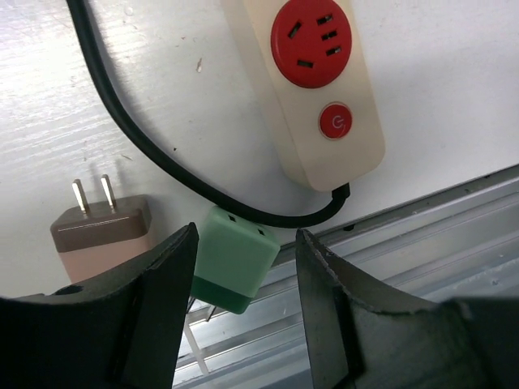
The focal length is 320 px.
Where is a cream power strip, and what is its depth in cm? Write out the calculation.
Location: (324, 121)
Opposite edges: (260, 101), (365, 62)
Span in the image = sqrt((365 - 260)^2 + (101 - 62)^2) = 112 px
Physical span ≈ 5.1 cm
Depth = focal length * physical span / span in the image = 320 * 5.1 / 112 = 14.6 cm
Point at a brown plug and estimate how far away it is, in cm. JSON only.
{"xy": [100, 230], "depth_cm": 14.4}
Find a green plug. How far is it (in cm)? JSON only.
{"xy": [235, 258], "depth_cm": 16.3}
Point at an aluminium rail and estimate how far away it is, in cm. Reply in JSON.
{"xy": [422, 235], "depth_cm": 21.2}
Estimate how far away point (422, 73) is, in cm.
17.9
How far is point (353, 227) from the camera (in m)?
0.201
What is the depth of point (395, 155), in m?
0.191
